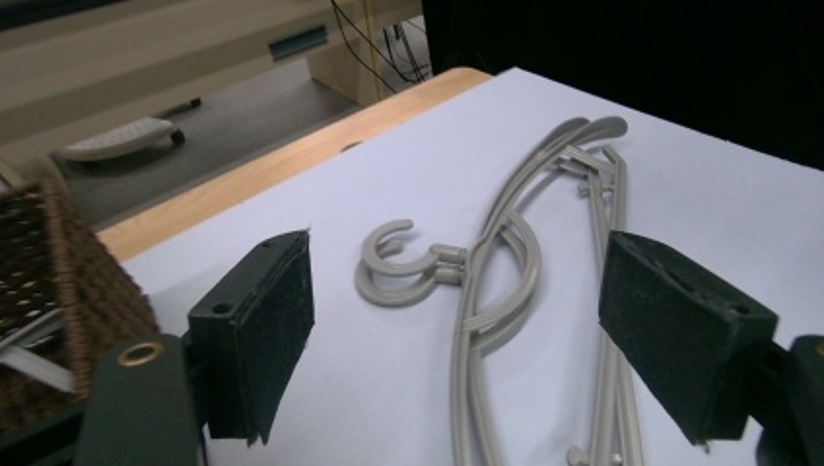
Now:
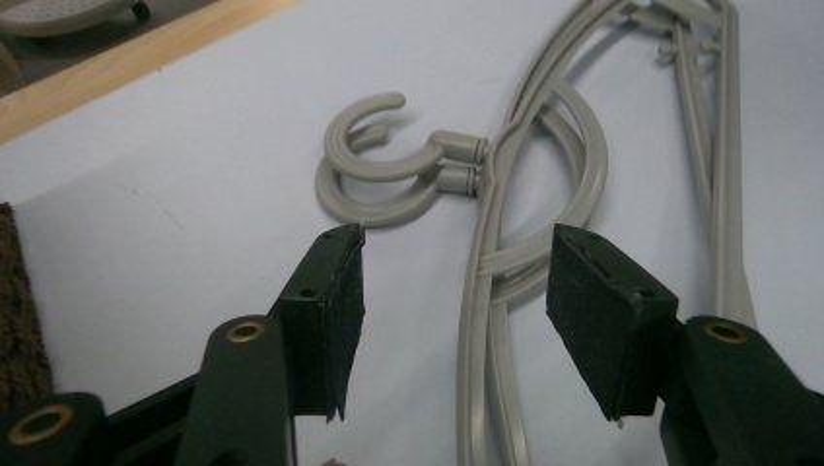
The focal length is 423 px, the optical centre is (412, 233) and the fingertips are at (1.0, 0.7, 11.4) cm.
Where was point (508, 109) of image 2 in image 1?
[480, 228]
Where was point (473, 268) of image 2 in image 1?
[458, 327]
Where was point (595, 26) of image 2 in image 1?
[538, 170]
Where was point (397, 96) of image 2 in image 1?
[408, 221]
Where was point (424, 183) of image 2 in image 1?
[427, 277]
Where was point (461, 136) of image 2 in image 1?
[450, 247]
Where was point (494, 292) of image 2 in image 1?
[472, 342]
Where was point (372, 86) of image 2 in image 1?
[391, 214]
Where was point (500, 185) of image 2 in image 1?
[475, 275]
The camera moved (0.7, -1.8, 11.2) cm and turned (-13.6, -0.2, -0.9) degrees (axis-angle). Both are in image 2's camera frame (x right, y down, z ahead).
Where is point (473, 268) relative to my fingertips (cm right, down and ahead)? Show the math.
Same point in image 1: (458, 327)
Lens distortion: small
With the camera's turn undone = (458, 327) rotated by (13.6, 0.2, 0.9) degrees = (458, 226)
Disparity in y = 226 - 268 = -42 px
Pixels from centre = 226 - 233 = -7 px
Depth = (focal length * move down - pixels from centre * move ahead) / disparity = (423 * (-1.8) - (-7) * 11.2) / (-42) = (-761.4 - (-78.4)) / (-42) = -683 / (-42) = 16.3 cm
Right of the camera = (x - centre x) * depth / focal length = (473 - 412) * 16.3 / 423 = 2.4 cm
Down from the camera = (y - centre y) * depth / focal length = (268 - 233) * 16.3 / 423 = 1.3 cm
From the fingertips = (right, down, depth) - fingertips = (2.4, 1.3, 16.3) - (1.0, 0.7, 11.4) = (1.4, 0.6, 4.9) cm
Between the fingers? no
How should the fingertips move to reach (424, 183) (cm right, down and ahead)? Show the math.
Same point in image 1: (427, 277)
Lens distortion: small
With the camera's turn undone = (427, 277) rotated by (13.6, 0.2, 0.9) degrees = (429, 176)
Disparity in y = 176 - 183 = -7 px, too small to triangulate
Depth ≈ 20.4 cm
Right of the camera = (x - centre x) * depth / focal length = (424 - 412) * 20.4 / 423 = 0.6 cm
Down from the camera = (y - centre y) * depth / focal length = (183 - 233) * 20.4 / 423 = -2.4 cm
From the fingertips = (right, down, depth) - fingertips = (0.6, -2.4, 20.4) - (1.0, 0.7, 11.4) = (-0.4, -3.1, 9.0) cm
Between the fingers? no
